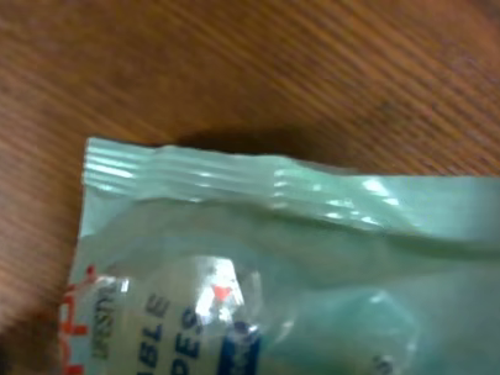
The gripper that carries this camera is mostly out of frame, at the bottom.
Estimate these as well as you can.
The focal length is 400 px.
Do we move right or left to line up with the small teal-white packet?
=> Right
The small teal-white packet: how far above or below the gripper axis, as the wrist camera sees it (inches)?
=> Up by 1.6 in
